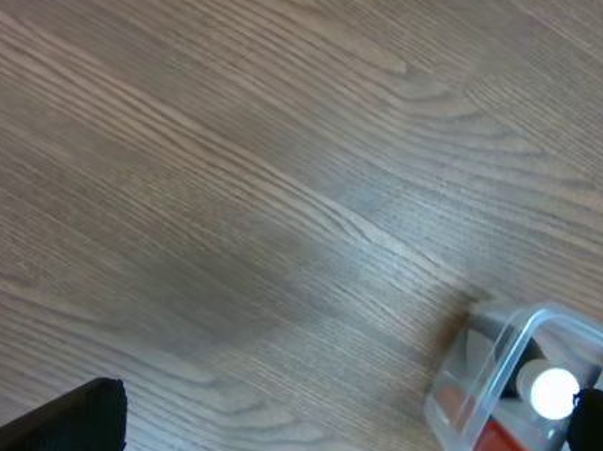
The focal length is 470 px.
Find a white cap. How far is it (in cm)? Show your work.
Pixel: (546, 383)
Edge pixels: (536, 411), (556, 367)
Span in pixels = sqrt((556 - 536)^2 + (411 - 367)^2) = 48 px
True span ≈ 2.7 cm
Depth = focal length * true span / span in pixels = 470 * 2.7 / 48 = 26.4 cm
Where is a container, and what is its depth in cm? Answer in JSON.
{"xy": [526, 347], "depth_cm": 29.1}
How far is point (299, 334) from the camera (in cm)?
35.8
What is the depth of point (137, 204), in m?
0.34
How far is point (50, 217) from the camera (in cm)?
33.1
